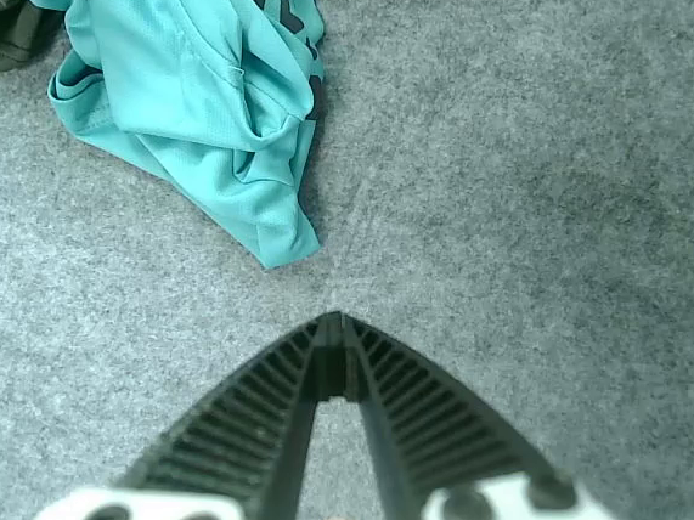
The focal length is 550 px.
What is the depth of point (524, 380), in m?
0.268
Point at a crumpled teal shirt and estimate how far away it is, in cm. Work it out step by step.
Position in the image: (184, 78)
Edge pixels: (54, 105), (316, 105)
Size in the image = 316 - 54 = 262 px
Actual size ≈ 12.1 cm
Distance from the camera = focal length · actual size / size in the image = 550 · 12.1 / 262 = 25.4 cm
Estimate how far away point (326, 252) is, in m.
0.271
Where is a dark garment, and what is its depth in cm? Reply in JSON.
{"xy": [10, 10], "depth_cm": 25.4}
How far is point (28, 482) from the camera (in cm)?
27.7
